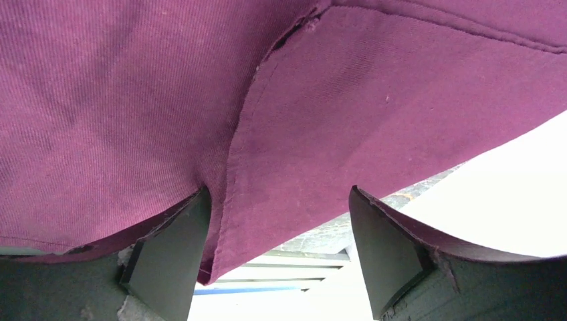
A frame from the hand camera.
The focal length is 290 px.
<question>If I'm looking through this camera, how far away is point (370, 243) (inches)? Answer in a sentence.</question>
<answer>Point (370, 243) is at a depth of 4.5 inches.</answer>
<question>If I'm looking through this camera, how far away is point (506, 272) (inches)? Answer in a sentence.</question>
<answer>Point (506, 272) is at a depth of 1.8 inches.</answer>
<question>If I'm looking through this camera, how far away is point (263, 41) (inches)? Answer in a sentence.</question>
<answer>Point (263, 41) is at a depth of 3.9 inches.</answer>
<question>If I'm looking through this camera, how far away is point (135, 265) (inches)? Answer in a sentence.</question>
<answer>Point (135, 265) is at a depth of 2.9 inches.</answer>
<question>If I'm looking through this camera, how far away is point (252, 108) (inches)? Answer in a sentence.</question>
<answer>Point (252, 108) is at a depth of 4.6 inches.</answer>
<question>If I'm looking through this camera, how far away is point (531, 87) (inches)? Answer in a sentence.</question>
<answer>Point (531, 87) is at a depth of 6.9 inches.</answer>
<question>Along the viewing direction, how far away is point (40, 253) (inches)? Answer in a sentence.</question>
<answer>Relative to the camera, point (40, 253) sits at a depth of 5.4 inches.</answer>
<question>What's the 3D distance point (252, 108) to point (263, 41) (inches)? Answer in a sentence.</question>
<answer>As the crow flies, point (252, 108) to point (263, 41) is 1.1 inches.</answer>
